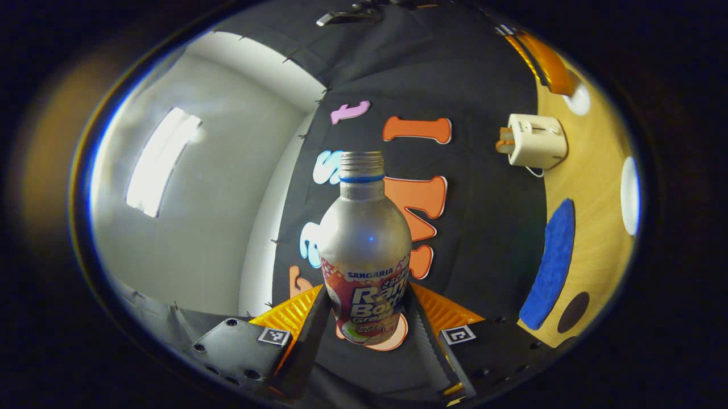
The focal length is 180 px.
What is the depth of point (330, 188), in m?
0.819
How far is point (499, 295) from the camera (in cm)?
35.1
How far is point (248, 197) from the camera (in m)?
1.262
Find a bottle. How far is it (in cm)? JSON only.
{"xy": [364, 250], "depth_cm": 8.8}
